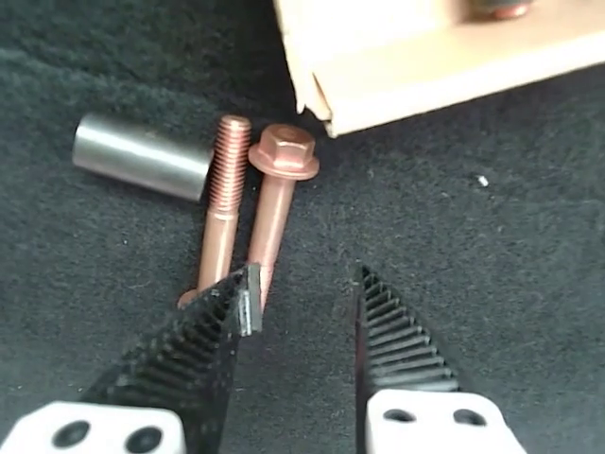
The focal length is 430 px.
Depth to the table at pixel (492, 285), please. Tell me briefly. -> From where the picture was taken, the table at pixel (492, 285) is about 0.147 m away.
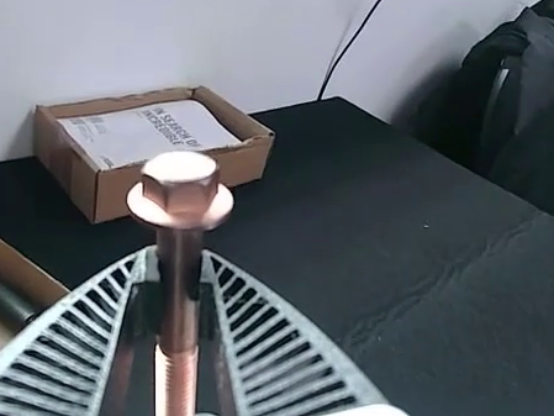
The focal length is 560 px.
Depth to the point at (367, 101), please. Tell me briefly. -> From where the picture was taken, the point at (367, 101) is about 1.069 m away.
